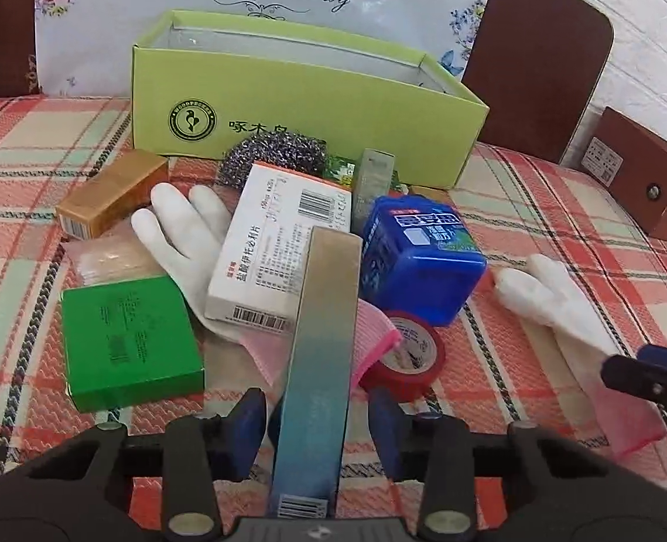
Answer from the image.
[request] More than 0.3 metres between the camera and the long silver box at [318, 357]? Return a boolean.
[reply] False
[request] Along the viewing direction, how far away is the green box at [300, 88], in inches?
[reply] Approx. 11.0 inches.
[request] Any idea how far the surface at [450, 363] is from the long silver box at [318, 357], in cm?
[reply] Approx. 11.4 centimetres.
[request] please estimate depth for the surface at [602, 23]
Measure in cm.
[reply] Approx. 40.9 centimetres.
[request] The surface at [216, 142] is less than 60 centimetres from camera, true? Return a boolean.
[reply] True
